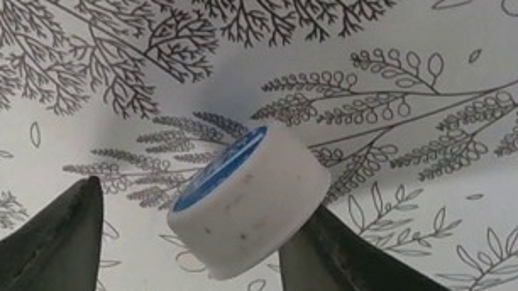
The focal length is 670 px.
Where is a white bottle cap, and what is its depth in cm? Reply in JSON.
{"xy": [261, 190], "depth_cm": 11.6}
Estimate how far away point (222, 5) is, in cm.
12.3
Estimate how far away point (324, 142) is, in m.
0.138
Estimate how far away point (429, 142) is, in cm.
13.3
